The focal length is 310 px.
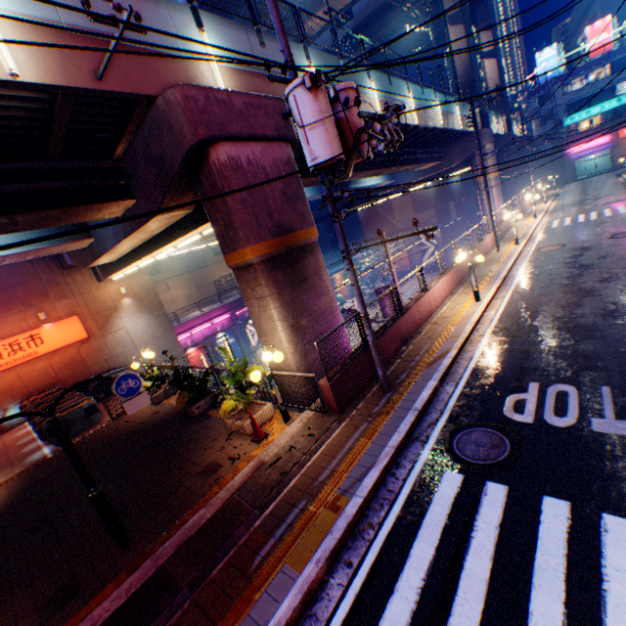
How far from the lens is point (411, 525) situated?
528 centimetres

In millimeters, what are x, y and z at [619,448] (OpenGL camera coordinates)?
(5289, -2337, -5398)

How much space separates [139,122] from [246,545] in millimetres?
10665

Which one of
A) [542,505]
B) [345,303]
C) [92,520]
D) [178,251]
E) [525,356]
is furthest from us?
[345,303]

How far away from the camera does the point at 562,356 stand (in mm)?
8328

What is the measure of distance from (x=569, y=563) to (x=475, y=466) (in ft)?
6.32

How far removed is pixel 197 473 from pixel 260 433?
1803 millimetres

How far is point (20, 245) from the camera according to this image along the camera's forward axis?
96.7 inches

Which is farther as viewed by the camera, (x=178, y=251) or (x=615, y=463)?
(x=178, y=251)

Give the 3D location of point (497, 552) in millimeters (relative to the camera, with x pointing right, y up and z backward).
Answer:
(2653, -3441, -4504)

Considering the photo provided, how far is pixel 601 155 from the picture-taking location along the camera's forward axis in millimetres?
50625

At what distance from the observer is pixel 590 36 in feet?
150

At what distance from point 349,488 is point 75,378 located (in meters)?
20.5

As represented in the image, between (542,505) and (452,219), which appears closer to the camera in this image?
(542,505)

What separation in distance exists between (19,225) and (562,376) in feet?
50.8

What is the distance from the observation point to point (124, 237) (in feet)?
40.4

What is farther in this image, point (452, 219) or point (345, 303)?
point (452, 219)

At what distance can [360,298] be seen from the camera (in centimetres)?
831

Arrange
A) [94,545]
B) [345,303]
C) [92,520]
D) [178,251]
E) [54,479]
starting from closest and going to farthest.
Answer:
[94,545] < [92,520] < [54,479] < [178,251] < [345,303]

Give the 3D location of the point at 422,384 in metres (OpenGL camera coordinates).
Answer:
(3.07, -2.02, -8.80)

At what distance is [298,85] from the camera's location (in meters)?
6.11

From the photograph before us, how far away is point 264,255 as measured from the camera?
9.19 m

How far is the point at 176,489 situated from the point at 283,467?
8.99ft
